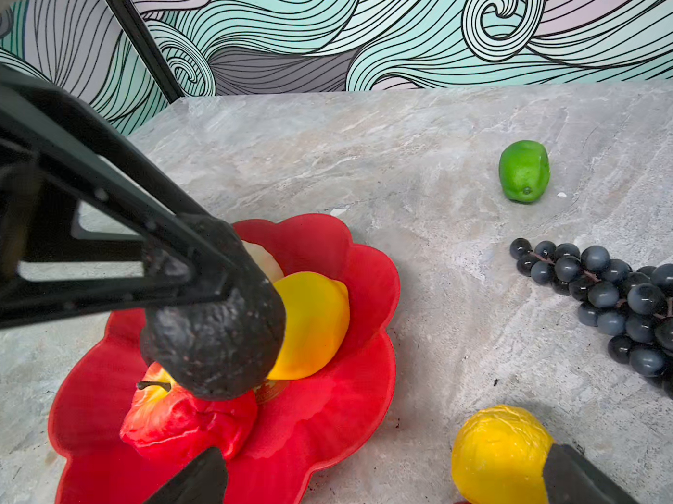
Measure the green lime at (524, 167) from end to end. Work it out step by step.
True size ≈ 5.8 cm
Edges: (524, 141), (524, 202)
Size in pixels = 202 - 141 = 61 px
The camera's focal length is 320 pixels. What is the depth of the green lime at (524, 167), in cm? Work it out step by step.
Depth = focal length × true size / size in pixels = 320 × 5.8 / 61 = 30.4 cm
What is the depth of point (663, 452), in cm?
19.2
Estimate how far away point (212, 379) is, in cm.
13.6
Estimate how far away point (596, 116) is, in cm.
41.6
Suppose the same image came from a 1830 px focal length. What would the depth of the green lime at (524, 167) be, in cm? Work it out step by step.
Depth = focal length × true size / size in pixels = 1830 × 5.8 / 61 = 174.0 cm
